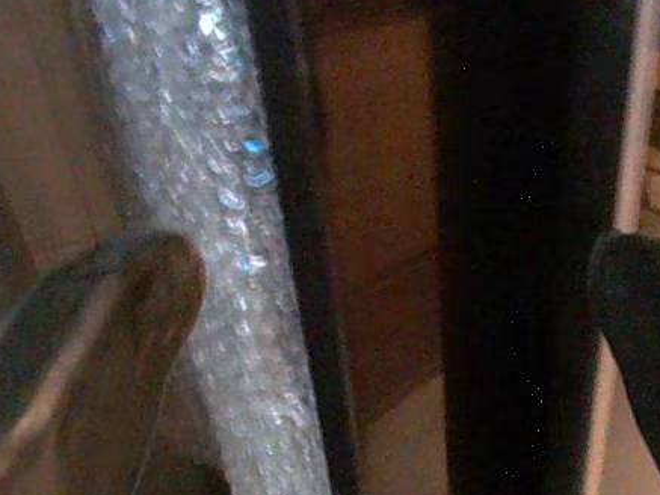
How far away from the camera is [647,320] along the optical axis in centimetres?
8.0

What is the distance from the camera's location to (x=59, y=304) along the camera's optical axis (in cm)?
7.0

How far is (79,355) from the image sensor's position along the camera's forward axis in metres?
0.064

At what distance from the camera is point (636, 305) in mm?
82

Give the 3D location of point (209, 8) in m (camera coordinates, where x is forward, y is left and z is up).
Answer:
(0.145, 0.028, 0.056)

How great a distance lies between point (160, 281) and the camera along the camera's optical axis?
0.275 feet

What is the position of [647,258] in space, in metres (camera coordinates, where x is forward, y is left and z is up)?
(0.081, -0.044, -0.002)

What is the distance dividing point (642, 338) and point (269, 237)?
10.7 cm

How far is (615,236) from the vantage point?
94mm

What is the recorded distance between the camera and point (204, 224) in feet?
0.584

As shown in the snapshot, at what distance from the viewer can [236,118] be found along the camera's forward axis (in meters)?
0.155

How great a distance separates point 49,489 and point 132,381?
1.7cm

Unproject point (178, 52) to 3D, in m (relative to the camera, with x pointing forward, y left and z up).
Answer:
(0.155, 0.038, 0.049)

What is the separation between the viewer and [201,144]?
16.5 cm

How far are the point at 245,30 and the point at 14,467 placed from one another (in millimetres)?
113

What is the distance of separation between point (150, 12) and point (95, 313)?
0.368ft
